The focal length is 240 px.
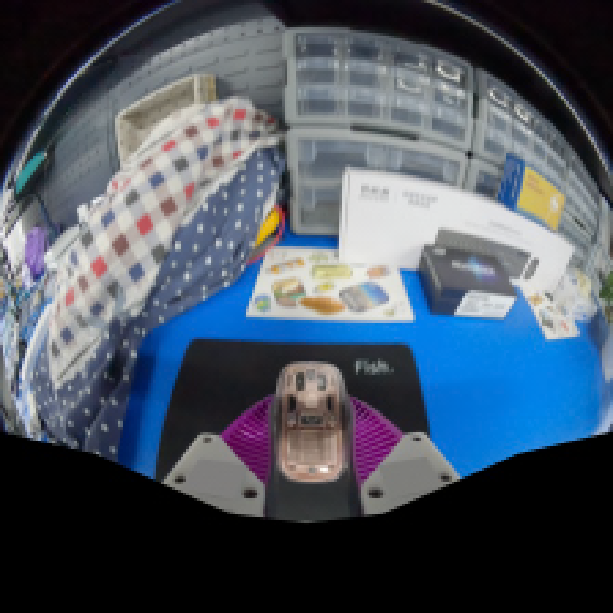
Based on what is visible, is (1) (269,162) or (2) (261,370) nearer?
(2) (261,370)

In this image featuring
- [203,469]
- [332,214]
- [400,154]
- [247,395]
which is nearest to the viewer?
[203,469]

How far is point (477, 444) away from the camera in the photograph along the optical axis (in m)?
0.17

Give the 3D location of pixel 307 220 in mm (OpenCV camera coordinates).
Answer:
(1, -143, 385)

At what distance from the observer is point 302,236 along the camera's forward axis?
422mm

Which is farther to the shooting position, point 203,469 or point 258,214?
point 258,214

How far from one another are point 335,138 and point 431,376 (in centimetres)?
33.6

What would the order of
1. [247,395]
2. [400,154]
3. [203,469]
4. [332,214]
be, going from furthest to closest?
[332,214], [400,154], [247,395], [203,469]

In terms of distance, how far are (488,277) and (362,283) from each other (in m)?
0.19

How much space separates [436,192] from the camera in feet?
0.85

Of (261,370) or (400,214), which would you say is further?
(400,214)

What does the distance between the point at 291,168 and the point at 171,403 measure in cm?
35.5

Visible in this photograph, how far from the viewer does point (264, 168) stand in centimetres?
30.6

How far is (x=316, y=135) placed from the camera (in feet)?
0.92

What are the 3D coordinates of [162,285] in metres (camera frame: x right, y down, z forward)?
(-0.181, -0.025, 0.262)

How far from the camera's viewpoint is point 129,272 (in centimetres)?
21.9

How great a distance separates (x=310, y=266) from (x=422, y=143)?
0.868 feet

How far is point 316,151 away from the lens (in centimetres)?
30.0

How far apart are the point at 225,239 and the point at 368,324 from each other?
20.6 cm

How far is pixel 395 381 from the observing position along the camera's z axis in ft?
0.74

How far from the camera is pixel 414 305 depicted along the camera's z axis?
30.3 centimetres

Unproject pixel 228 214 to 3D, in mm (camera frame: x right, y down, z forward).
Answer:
(-101, -117, 281)

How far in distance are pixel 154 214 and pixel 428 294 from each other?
14.31 inches
